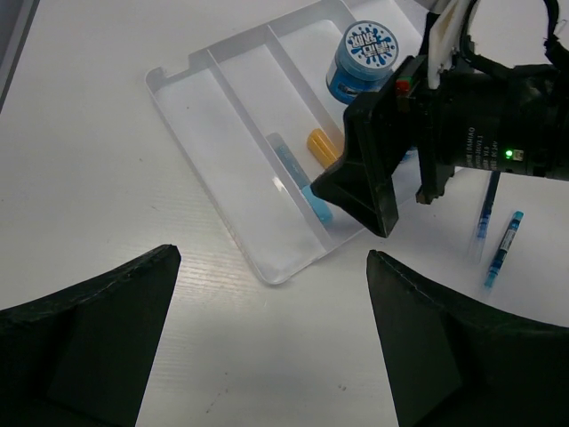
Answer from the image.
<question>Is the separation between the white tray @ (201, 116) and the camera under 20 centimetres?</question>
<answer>No</answer>
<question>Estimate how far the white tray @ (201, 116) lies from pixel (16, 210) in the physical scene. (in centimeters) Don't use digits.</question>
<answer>Twenty-one centimetres</answer>
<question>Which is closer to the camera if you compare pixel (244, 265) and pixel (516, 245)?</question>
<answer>Pixel (244, 265)</answer>
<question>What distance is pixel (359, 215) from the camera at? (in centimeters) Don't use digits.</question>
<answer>Twenty-six centimetres</answer>
